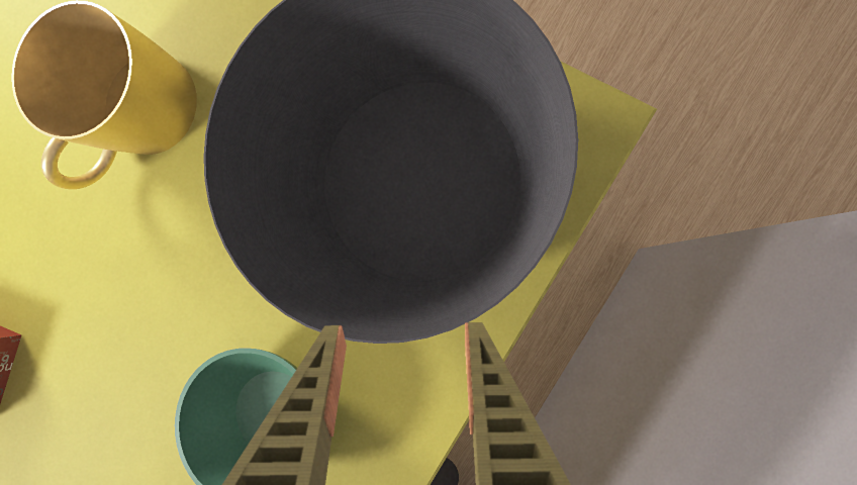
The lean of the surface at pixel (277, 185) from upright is 18°.
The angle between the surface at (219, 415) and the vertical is 33°.
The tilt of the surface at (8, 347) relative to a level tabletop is 90°.
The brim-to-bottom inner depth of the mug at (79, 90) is 7.7 centimeters.
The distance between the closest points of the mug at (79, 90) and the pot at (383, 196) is 9.1 centimeters.
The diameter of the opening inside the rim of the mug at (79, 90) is 9.4 centimeters.
